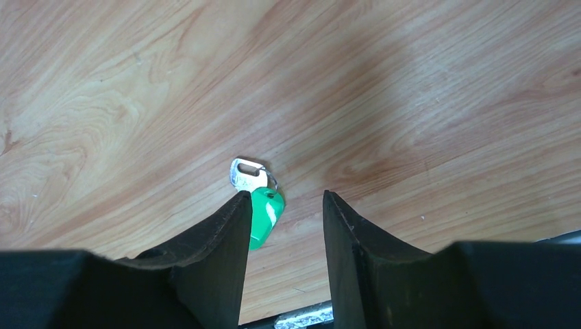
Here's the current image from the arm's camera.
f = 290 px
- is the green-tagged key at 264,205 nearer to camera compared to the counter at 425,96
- no
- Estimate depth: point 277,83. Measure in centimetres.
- approximately 15.5 centimetres
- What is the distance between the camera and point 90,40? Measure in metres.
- approximately 0.175 metres
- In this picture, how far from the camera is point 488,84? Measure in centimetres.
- approximately 13.1 centimetres
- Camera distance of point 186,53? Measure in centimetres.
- approximately 16.2 centimetres
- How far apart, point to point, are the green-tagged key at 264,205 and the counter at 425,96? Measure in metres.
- approximately 0.103 metres
